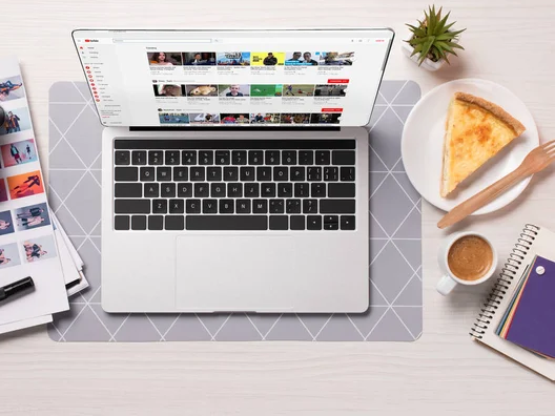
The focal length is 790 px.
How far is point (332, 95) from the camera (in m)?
0.841
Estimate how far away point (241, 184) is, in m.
0.891
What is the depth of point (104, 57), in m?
0.797
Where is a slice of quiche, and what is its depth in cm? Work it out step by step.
Pixel: (473, 137)
Opposite edges: (442, 196), (493, 103)
Size in pixels = √((493 − 442)² + (196 − 103)²) = 106 px
True size ≈ 12.0 cm
Depth = focal length × true size ÷ size in pixels = 790 × 12.0 ÷ 106 = 89.4 cm
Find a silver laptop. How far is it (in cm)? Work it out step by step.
Pixel: (233, 167)
Opposite edges: (218, 32), (252, 309)
Size in pixels = √((252 − 218)² + (309 − 32)²) = 279 px
True size ≈ 31.4 cm
Depth = focal length × true size ÷ size in pixels = 790 × 31.4 ÷ 279 = 88.9 cm
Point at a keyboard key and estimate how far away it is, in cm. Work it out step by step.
Pixel: (227, 223)
Opposite edges: (185, 223), (267, 223)
Size in pixels = 267 − 185 = 82 px
True size ≈ 9.2 cm
Depth = focal length × true size ÷ size in pixels = 790 × 9.2 ÷ 82 = 88.6 cm
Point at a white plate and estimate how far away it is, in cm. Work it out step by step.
Pixel: (433, 145)
Opposite edges: (402, 153), (537, 134)
Size in pixels = √((537 − 402)² + (153 − 134)²) = 136 px
True size ≈ 15.5 cm
Depth = focal length × true size ÷ size in pixels = 790 × 15.5 ÷ 136 = 90.0 cm
